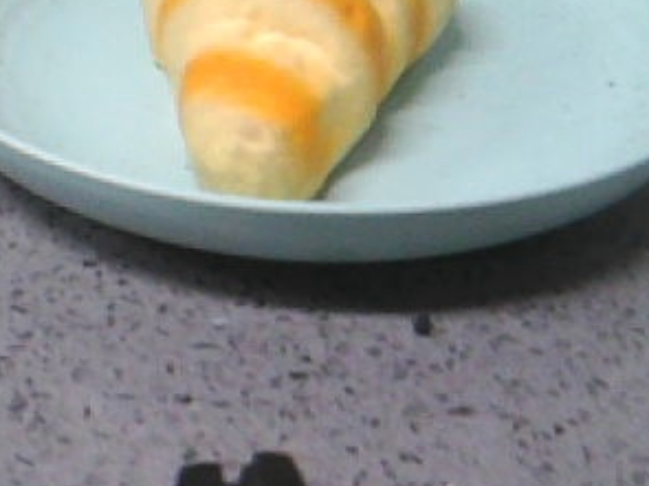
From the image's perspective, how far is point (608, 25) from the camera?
0.296 metres

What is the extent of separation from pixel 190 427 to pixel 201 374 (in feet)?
0.042

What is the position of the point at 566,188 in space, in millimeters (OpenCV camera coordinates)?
(43, -10, 196)

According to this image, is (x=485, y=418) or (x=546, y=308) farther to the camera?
(x=546, y=308)

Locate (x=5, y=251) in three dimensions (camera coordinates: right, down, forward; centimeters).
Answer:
(-6.4, 0.2, 21.4)

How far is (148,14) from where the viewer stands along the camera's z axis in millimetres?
264

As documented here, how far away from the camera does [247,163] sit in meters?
0.215

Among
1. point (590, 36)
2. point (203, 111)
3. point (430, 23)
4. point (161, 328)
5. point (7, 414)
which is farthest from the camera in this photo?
point (590, 36)

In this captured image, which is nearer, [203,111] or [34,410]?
[34,410]

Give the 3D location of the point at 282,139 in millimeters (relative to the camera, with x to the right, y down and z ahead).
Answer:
(-8, -21, 215)

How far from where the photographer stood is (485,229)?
19.8 centimetres

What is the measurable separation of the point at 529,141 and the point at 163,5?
0.299 feet

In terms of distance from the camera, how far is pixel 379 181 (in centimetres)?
23.9

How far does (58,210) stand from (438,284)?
0.082m

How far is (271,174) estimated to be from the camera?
21.5 centimetres

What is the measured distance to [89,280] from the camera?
209mm

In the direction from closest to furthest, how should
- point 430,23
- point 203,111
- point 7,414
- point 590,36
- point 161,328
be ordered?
1. point 7,414
2. point 161,328
3. point 203,111
4. point 430,23
5. point 590,36

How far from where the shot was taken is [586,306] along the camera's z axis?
0.698 feet

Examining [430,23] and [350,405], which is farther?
[430,23]

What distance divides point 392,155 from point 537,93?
0.048 meters

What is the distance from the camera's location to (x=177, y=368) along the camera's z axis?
19.1 cm

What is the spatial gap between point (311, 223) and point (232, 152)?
0.035 meters

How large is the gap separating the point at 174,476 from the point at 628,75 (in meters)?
0.166
